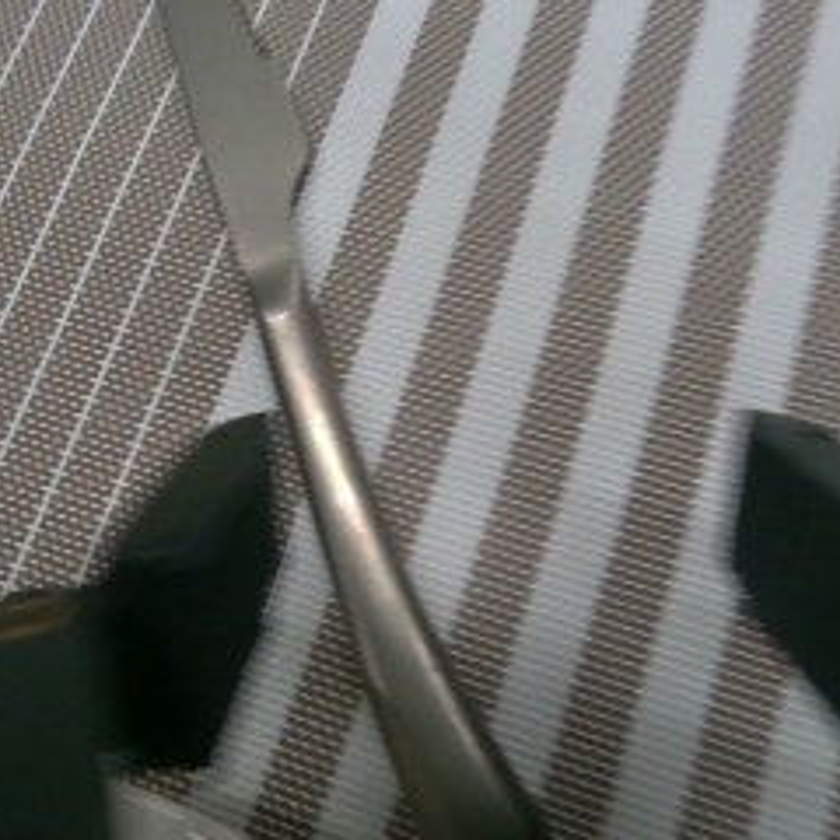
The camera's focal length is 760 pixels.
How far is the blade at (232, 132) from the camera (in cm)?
16.3
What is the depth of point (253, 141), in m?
0.16
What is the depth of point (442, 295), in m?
0.15
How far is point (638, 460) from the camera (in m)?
0.14
